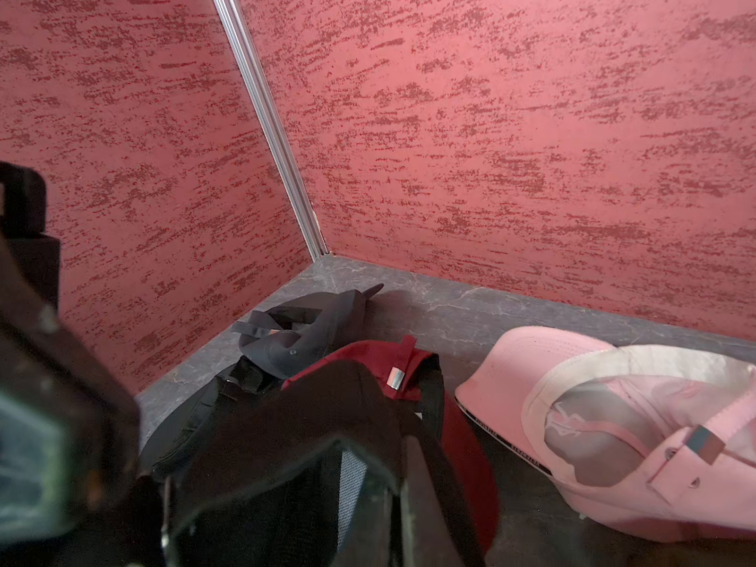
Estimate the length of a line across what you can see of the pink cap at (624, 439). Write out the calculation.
Actual span ≈ 17.3 cm
Opposite edges: (612, 527), (639, 345)
Span in the image = √((639 - 612)² + (527 - 345)²) = 184 px
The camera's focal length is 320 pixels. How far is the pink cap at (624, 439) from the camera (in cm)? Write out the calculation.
Distance from the camera = focal length × actual span / span in the image = 320 × 17.3 / 184 = 30.1 cm
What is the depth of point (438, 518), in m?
0.07
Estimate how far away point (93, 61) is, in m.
0.50
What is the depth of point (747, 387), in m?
0.26
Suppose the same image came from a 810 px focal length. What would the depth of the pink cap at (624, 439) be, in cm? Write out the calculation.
Distance from the camera = focal length × actual span / span in the image = 810 × 17.3 / 184 = 76.2 cm
